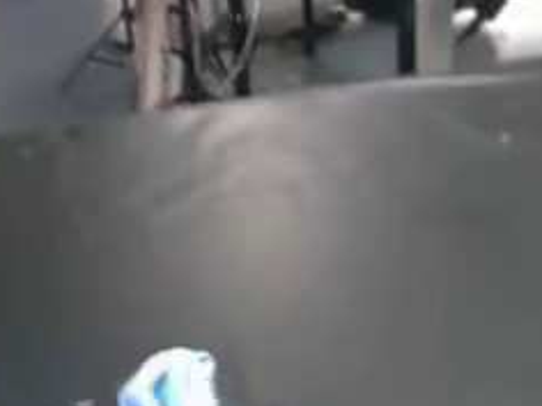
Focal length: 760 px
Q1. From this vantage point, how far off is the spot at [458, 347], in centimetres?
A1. 28.7 centimetres

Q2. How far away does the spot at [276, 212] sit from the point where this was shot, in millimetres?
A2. 384 millimetres

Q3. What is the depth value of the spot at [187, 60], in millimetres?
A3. 2205 millimetres

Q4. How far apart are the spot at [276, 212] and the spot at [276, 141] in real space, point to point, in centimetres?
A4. 8.8 centimetres

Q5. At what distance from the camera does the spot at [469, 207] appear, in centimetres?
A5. 37.7 centimetres

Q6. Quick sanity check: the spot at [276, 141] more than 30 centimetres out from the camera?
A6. yes

